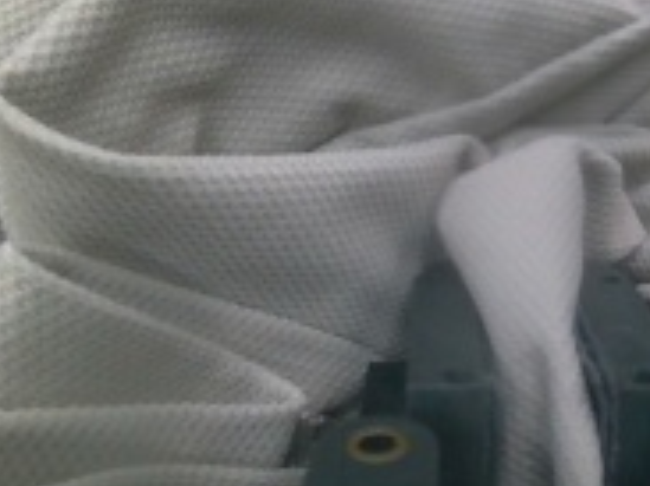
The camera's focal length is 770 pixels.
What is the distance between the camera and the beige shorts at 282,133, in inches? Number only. 4.5
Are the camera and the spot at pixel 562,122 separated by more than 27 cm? no
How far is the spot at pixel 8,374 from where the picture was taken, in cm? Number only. 8.7
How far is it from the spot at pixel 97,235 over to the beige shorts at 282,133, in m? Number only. 0.033
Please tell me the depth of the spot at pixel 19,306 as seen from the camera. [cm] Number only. 8.6
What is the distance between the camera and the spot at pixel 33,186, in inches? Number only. 3.6
